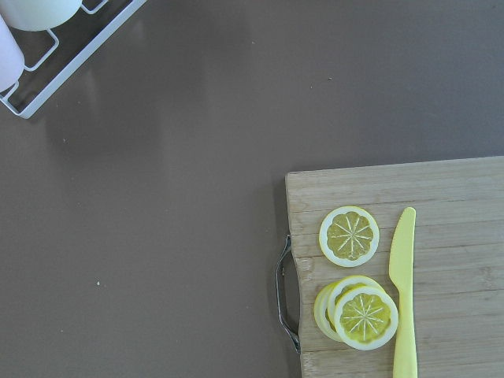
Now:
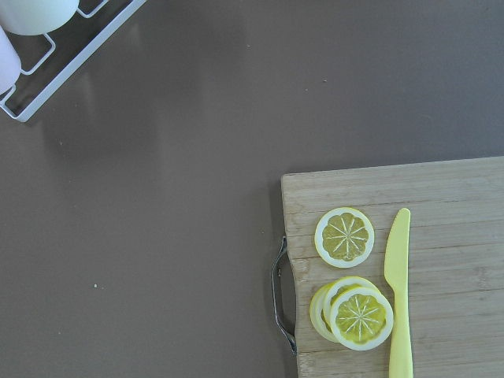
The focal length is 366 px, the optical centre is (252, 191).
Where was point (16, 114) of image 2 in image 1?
[18, 111]
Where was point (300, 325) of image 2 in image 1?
[304, 324]
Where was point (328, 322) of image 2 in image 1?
[332, 321]
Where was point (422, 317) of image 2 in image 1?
[427, 317]
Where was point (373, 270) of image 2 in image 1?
[378, 269]
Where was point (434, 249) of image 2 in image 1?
[439, 248]
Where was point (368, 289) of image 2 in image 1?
[372, 288]
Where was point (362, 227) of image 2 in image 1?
[367, 226]
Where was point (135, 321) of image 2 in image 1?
[137, 319]
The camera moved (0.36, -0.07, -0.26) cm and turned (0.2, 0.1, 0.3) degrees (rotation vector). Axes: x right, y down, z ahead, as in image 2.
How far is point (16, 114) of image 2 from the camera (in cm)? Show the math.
Match in image 1: (18, 111)
Lens distortion: small
Corrected for the turn = (18, 111) rotated by (-0.2, -0.1, -0.3) degrees = (17, 113)
Parallax in x = 17 − 16 = 1 px, too small to triangulate
Depth ≈ 38.0 cm
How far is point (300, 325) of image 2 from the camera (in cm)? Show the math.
Match in image 1: (304, 324)
Lens distortion: small
Corrected for the turn = (304, 324) rotated by (-0.2, -0.1, -0.3) degrees = (304, 325)
Parallax in x = 304 − 300 = 4 px, too small to triangulate
Depth ≈ 35.2 cm
